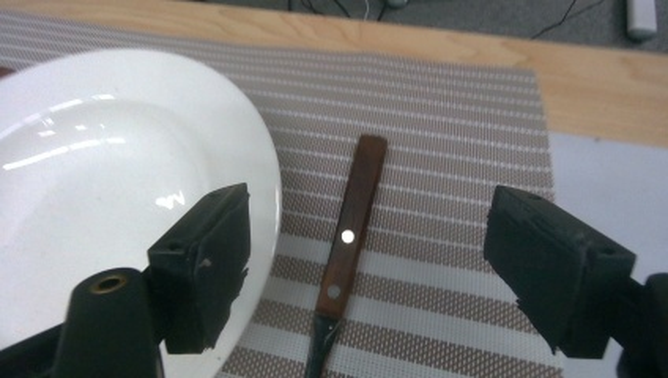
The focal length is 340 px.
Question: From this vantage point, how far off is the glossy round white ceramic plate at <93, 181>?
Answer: 7.6 inches

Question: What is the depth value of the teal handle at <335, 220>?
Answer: I don't see any teal handle in this image.

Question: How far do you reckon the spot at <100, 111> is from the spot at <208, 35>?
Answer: 4.8 inches

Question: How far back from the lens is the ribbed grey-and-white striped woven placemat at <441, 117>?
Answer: 8.1 inches

